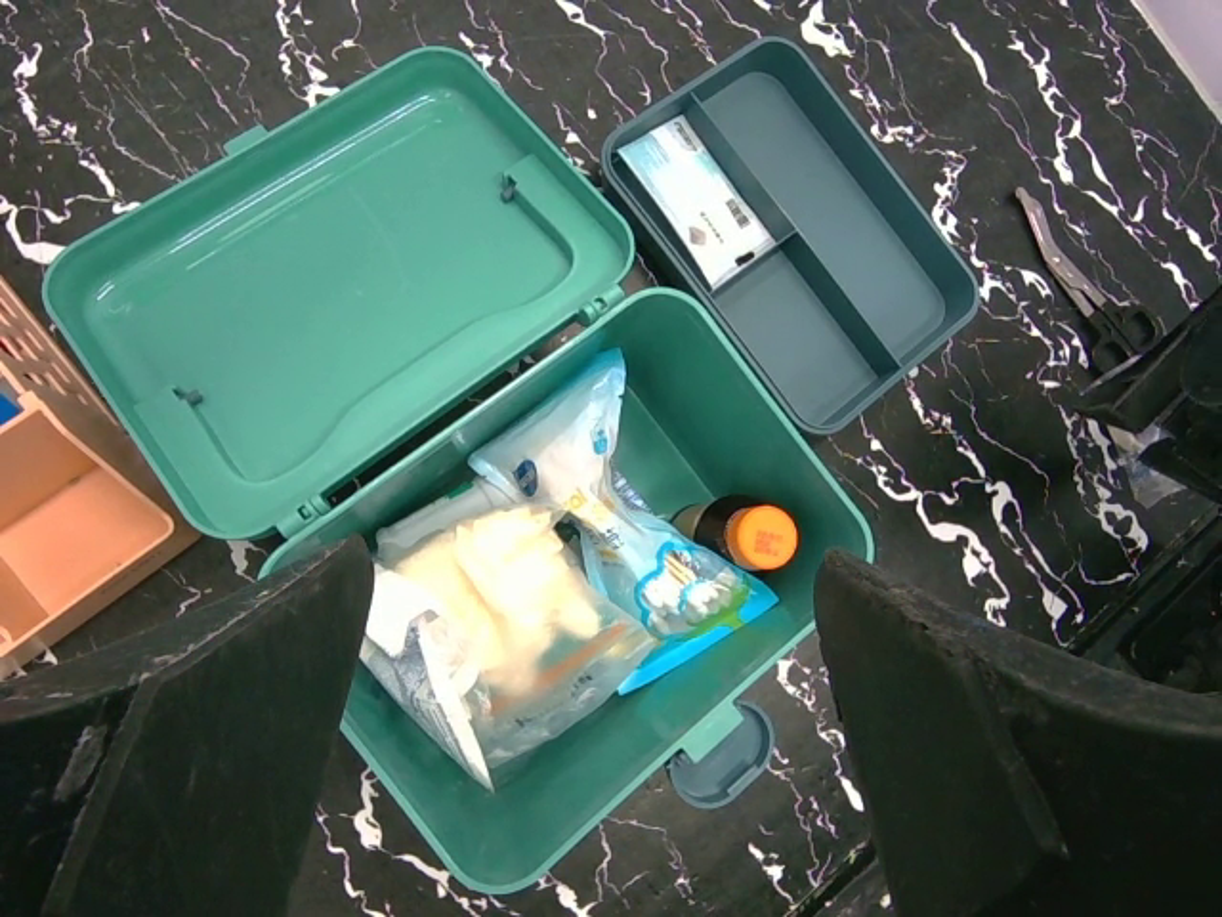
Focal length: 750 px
How far back from the lens is the cotton swab packet?
=> 35.2 cm.
Please compute the straight-line distance between the orange cap seen at (x=755, y=533) and the cotton swab packet seen at (x=682, y=595).
=> 4.6 cm.
Work out how long the white box is.
=> 9.8 cm.
From the camera's point of view, which is nearer: the orange cap or the white box?
=> The orange cap.
